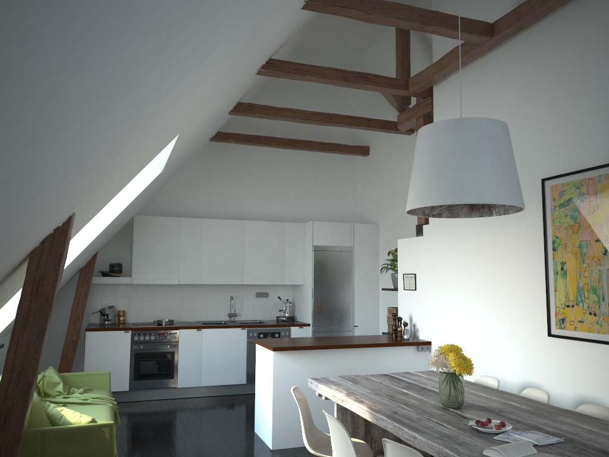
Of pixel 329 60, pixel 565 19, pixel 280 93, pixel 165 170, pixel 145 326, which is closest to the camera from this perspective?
pixel 565 19

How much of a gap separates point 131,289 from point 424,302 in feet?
13.4

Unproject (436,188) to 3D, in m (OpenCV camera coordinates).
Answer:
(0.75, -0.23, 2.99)

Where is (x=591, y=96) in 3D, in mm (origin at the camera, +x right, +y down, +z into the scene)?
(1988, -912, 3653)

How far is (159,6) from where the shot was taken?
1.31 meters

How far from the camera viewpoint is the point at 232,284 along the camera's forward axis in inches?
290

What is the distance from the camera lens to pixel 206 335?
6.89 m

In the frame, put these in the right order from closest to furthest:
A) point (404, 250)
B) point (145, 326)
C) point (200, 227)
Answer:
point (404, 250) < point (145, 326) < point (200, 227)

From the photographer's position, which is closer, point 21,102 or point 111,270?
point 21,102

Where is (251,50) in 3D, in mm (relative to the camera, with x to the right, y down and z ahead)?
(-349, -1181, 3497)

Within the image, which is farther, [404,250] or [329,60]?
[329,60]

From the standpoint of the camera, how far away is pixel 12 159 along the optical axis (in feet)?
4.30

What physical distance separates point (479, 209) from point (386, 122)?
3.64 meters

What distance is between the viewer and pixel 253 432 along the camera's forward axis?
530cm

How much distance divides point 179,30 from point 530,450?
2.18m

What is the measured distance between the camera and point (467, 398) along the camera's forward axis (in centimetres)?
336

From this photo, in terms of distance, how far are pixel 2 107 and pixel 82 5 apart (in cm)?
26

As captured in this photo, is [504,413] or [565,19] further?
[565,19]

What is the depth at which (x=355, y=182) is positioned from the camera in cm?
866

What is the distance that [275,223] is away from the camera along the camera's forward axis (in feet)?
25.1

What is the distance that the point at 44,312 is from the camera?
2.59 m

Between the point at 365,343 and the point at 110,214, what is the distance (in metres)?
2.73

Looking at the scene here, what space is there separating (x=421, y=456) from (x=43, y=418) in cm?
245
